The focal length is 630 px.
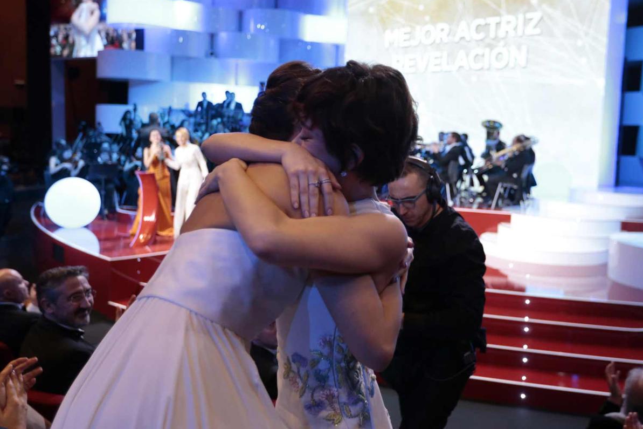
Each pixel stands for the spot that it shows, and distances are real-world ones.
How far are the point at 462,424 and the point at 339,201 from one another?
306 cm

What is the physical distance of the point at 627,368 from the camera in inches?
161

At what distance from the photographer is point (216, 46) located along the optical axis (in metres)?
15.3

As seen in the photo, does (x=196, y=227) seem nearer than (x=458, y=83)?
Yes

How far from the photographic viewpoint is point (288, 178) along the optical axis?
1003 mm

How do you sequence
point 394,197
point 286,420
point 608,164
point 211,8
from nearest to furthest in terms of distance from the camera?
point 286,420 < point 394,197 < point 608,164 < point 211,8

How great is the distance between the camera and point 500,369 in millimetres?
4244

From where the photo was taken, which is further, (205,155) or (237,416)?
(205,155)

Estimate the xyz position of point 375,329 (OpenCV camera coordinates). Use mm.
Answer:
(86, 182, 990)

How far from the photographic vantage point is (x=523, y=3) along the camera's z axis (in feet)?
34.8

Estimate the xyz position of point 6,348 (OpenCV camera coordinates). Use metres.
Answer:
(-1.44, 0.61, 2.91)

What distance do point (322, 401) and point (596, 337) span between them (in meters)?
3.81

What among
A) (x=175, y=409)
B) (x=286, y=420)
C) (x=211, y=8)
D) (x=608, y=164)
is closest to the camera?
(x=175, y=409)

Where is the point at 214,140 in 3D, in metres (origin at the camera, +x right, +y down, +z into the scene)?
(-0.21, -0.14, 1.21)

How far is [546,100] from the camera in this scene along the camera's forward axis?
34.3 feet

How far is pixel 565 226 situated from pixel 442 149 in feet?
9.60

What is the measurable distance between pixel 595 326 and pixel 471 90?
760 cm

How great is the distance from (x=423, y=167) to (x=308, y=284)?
3.68 feet

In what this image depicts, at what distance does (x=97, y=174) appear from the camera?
31.2 feet

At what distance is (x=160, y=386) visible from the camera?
2.95 feet

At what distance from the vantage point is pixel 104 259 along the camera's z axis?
20.0ft

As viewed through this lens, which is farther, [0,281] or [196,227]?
[0,281]

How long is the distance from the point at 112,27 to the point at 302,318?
15884 millimetres
